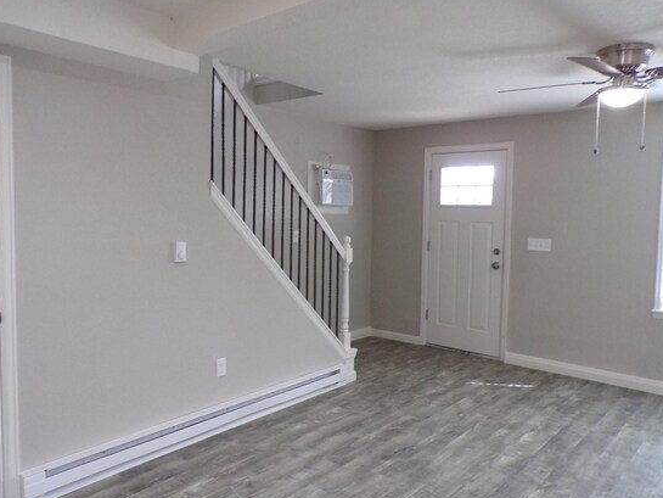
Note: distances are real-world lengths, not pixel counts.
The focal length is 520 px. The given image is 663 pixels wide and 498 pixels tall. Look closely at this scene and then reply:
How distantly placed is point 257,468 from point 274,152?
2.02 m

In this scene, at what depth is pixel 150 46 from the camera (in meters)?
2.52

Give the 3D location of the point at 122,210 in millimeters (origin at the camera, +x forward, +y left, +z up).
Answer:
(2753, 1128, 210)

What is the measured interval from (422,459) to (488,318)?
2.37m

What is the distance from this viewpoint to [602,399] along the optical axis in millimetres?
4089

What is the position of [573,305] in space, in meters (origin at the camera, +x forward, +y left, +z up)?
(4.62, -2.12, -0.49)

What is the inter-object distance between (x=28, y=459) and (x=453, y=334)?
13.1ft

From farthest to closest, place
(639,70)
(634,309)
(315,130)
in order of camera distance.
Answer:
(315,130) → (634,309) → (639,70)

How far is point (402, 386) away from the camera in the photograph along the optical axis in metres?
4.29

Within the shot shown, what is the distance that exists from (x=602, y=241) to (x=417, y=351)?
201 cm

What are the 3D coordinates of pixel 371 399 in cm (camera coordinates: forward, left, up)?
(398, -30, -115)

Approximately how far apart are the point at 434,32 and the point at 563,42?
2.33ft

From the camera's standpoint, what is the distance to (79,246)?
2.59 m

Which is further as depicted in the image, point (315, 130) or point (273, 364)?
point (315, 130)

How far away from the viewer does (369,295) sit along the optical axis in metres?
5.95

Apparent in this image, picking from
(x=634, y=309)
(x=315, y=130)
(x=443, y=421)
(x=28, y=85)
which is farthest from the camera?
(x=315, y=130)

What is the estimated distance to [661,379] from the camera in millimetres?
4238

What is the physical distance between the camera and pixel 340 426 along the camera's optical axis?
137 inches

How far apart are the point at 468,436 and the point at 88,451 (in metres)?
2.27

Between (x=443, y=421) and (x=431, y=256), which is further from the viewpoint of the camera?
(x=431, y=256)

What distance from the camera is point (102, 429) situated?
2747mm

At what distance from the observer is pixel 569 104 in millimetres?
4216
